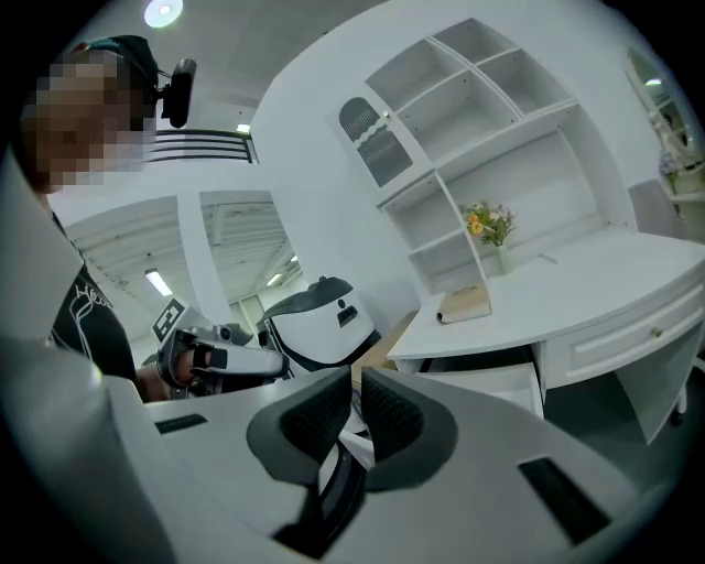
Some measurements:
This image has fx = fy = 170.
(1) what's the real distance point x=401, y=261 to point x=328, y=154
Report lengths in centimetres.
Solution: 103.5
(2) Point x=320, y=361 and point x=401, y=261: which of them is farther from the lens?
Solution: point x=401, y=261
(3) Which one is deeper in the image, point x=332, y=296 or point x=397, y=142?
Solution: point x=332, y=296
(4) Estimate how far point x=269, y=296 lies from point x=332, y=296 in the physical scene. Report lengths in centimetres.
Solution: 469.9
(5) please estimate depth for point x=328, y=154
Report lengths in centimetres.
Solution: 113.1
